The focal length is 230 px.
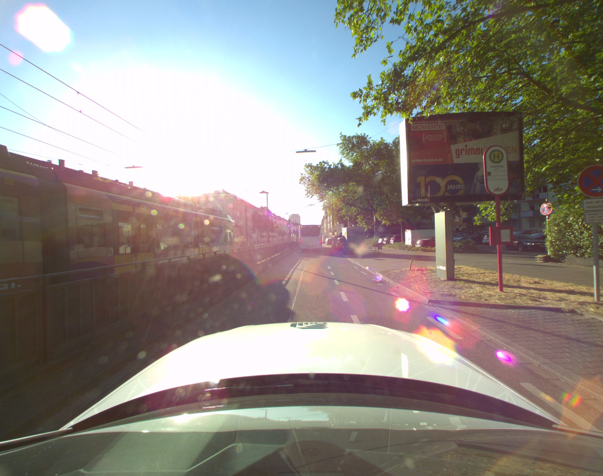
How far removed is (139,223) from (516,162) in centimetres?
1247

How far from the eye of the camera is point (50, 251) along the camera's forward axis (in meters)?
4.81

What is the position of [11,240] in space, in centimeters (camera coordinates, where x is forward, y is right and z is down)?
(570, -743, 10)

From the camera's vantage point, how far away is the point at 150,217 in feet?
25.5

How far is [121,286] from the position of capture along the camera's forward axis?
3.40 m

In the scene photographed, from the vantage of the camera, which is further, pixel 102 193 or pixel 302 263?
pixel 302 263

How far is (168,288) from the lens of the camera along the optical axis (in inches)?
178

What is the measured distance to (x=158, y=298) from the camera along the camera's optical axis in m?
4.17

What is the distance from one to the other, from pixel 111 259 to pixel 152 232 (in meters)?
1.79

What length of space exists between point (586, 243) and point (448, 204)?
612cm

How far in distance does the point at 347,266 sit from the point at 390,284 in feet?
15.5

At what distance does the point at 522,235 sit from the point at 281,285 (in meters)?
22.8

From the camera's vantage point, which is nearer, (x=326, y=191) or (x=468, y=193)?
(x=468, y=193)

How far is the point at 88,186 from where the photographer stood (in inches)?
231

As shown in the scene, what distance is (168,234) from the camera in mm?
8632

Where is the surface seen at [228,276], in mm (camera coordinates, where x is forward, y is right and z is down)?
(7663, -2628, 1331)

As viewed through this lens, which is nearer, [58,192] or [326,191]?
[58,192]

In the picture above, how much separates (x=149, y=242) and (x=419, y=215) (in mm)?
57390

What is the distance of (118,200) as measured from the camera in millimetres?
6521

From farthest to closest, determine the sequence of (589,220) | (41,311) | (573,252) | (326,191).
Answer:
(326,191)
(573,252)
(589,220)
(41,311)

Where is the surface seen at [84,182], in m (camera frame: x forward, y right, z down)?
(5.77, -5.65, -1.36)

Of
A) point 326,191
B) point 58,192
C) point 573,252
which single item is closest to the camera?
point 58,192

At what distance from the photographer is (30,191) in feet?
14.9
